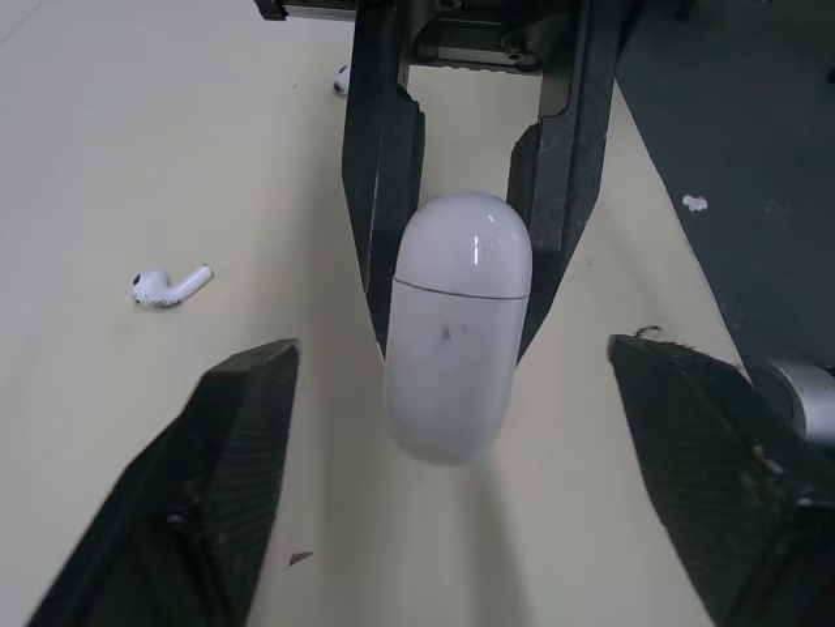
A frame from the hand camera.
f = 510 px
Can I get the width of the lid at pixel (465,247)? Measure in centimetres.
I'd estimate 2.2 cm.
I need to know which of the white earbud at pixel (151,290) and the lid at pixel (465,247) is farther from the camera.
The white earbud, by depth.
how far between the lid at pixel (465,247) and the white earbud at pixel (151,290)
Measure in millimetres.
About 173 mm apart.
